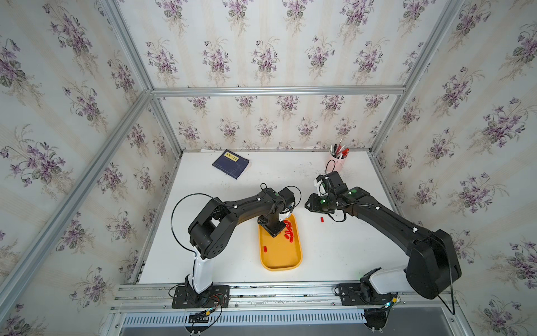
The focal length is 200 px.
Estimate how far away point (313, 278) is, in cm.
79.0
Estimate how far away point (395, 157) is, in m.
1.077
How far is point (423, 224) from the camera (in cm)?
91.6
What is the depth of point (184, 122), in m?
1.119
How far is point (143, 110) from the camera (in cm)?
87.0
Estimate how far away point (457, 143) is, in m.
0.763
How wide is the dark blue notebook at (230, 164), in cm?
12.8
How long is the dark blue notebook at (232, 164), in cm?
18.3
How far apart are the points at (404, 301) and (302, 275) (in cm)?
36.8
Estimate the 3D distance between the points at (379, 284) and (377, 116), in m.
0.825
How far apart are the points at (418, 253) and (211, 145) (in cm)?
110.2
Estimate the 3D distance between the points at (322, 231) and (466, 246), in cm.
49.9
